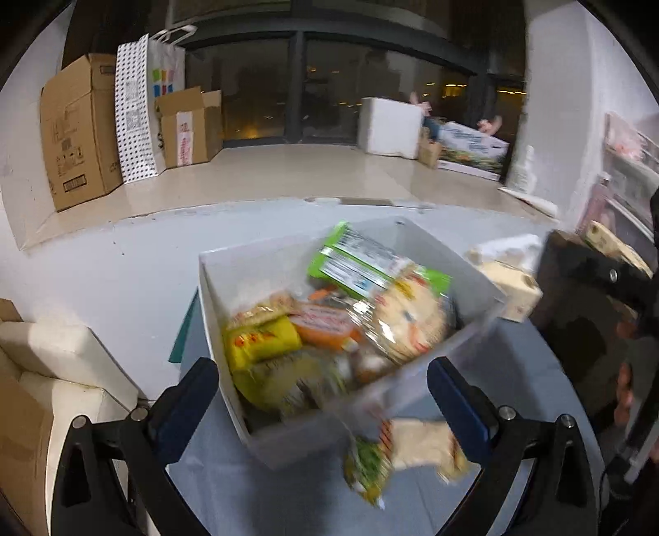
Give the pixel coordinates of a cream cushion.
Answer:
(54, 363)

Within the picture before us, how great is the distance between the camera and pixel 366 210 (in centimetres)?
38.3

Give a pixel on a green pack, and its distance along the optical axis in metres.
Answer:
(354, 259), 0.294 metres

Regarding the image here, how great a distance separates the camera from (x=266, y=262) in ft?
0.97

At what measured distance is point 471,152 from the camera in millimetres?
621

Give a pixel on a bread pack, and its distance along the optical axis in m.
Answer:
(412, 317), 0.221 m

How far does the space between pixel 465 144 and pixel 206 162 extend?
753mm

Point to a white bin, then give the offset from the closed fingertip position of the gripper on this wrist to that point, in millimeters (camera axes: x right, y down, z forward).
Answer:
(231, 297), offset (-117, -20, 172)

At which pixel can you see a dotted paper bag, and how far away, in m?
[144,103], 0.361 m

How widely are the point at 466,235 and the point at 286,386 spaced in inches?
17.50

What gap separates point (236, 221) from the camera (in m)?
0.36

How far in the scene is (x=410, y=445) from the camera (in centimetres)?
20.5

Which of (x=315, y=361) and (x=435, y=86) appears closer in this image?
(x=315, y=361)

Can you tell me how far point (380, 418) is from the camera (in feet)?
0.75

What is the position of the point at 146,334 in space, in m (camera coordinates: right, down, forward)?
(-0.415, 0.114, 0.474)

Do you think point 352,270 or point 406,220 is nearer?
point 352,270

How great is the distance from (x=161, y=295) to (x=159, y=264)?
72 mm

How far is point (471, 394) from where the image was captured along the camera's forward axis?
0.07 m

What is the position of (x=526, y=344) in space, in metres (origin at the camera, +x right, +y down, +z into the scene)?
(0.343, 0.100, 0.320)

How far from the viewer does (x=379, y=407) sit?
0.609 ft

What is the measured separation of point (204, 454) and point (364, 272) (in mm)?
267

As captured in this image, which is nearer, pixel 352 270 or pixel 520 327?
pixel 352 270
